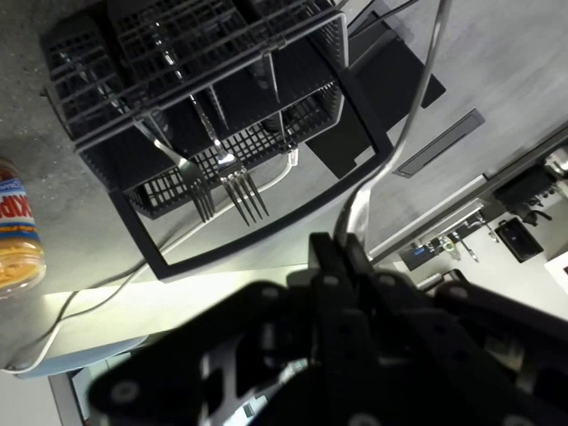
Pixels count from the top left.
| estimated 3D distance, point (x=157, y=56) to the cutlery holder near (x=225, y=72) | 56 millimetres |
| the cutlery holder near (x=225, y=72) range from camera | 303 millimetres |
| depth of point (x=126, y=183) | 361 millimetres |
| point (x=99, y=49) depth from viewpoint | 319 millimetres |
